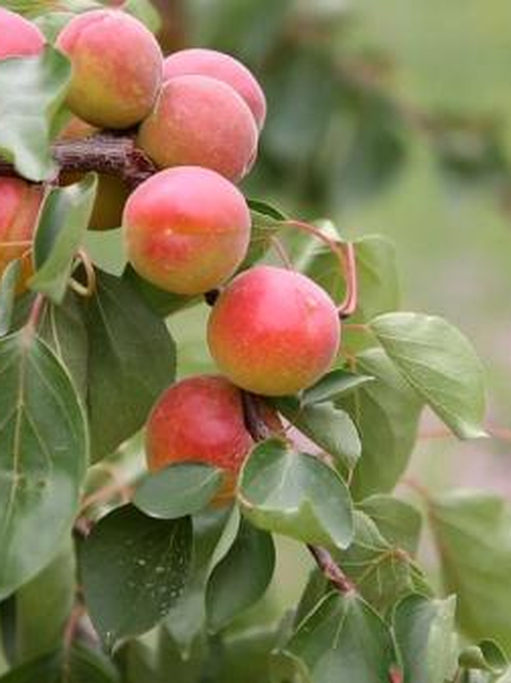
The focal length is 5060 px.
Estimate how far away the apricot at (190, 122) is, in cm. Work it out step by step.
Edges: (137, 136), (258, 135)
Actual size ≈ 3.8 cm
Size in pixels = √((258 - 137)² + (136 - 135)²) = 121 px
Depth = focal length × actual size / size in pixels = 5060 × 3.8 / 121 = 158.9 cm
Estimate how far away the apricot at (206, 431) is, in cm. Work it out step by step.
Edges: (182, 379), (284, 437)
Actual size ≈ 3.7 cm
Size in pixels = √((284 - 182)² + (437 - 379)²) = 117 px
Depth = focal length × actual size / size in pixels = 5060 × 3.7 / 117 = 160.0 cm
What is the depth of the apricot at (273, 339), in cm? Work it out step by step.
Edges: (206, 330), (341, 330)
Actual size ≈ 4.2 cm
Size in pixels = 341 - 206 = 135 px
Depth = focal length × actual size / size in pixels = 5060 × 4.2 / 135 = 157.4 cm
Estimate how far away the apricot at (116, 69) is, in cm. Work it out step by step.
Edges: (111, 8), (111, 130)
Actual size ≈ 3.8 cm
Size in pixels = 130 - 8 = 122 px
Depth = focal length × actual size / size in pixels = 5060 × 3.8 / 122 = 157.6 cm
